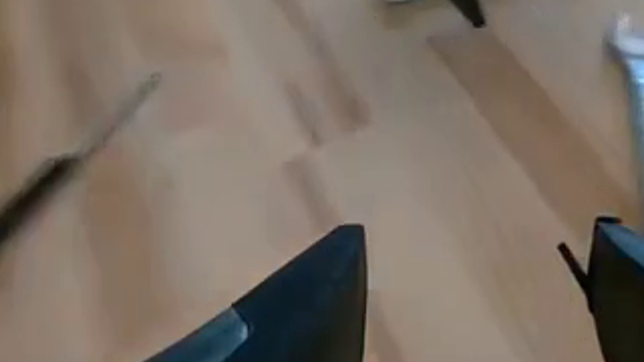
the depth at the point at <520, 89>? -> approx. 11.2 in
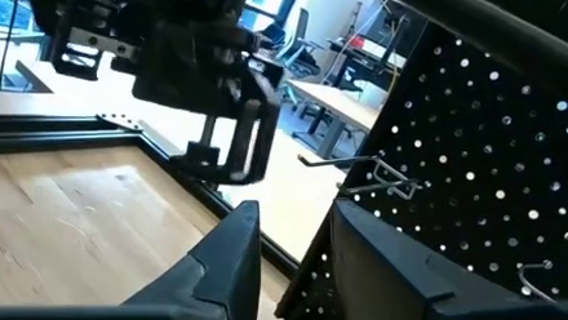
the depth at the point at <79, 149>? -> approx. 24.5 in
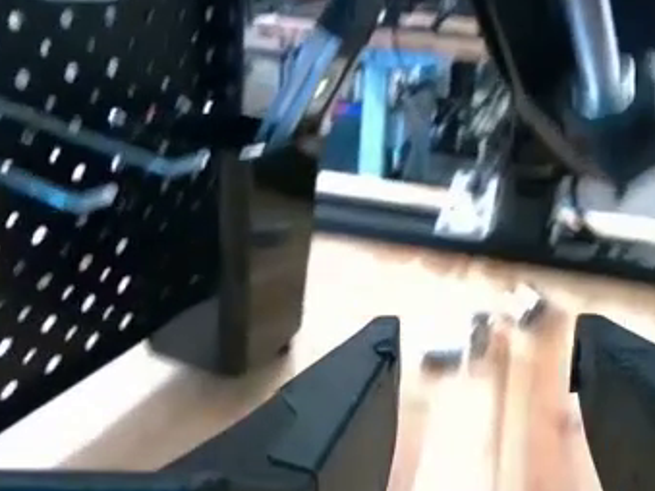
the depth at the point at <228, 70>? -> approx. 16.0 in
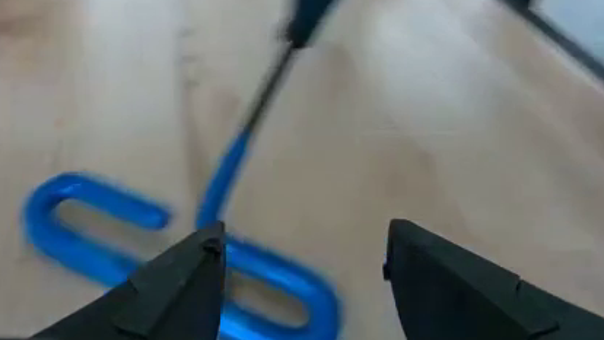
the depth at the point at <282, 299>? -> approx. 5.8 in
